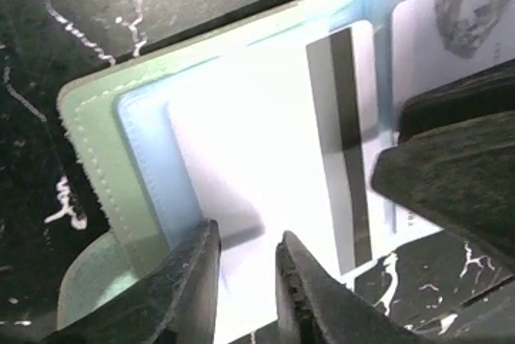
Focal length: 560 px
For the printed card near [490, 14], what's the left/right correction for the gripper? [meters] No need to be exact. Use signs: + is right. 0.07
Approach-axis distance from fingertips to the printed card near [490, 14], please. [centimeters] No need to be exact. 5
